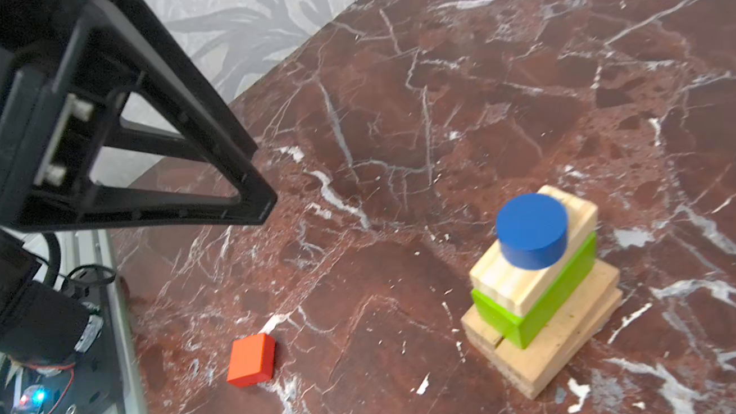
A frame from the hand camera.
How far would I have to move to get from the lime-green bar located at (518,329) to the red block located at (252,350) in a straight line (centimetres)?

20cm

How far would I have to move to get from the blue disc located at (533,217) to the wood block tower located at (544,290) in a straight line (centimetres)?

3cm

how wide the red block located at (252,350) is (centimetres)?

3cm

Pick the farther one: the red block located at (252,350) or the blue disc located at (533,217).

the red block

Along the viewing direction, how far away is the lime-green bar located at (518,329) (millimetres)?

182mm

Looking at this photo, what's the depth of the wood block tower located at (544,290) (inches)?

7in

